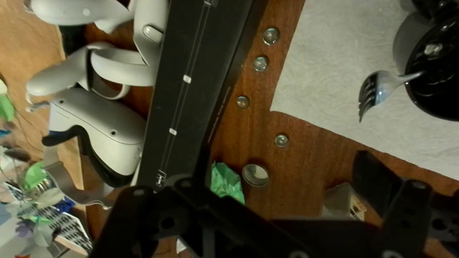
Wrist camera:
1. I'm curious how wide the shallow round lid is. (in centimetres) No need to be exact.
4 cm.
2. What is the depth value of the long black box in centimetres? No need to be exact.
31 cm.
3. which one closer to camera, the fork or the white headset?
The fork.
4. How far would I have to move to get from the shallow round lid seen at column 255, row 175 to the crumpled green wrapper seen at column 226, row 180 in a straight line in centimetres? No need to be exact.
5 cm.
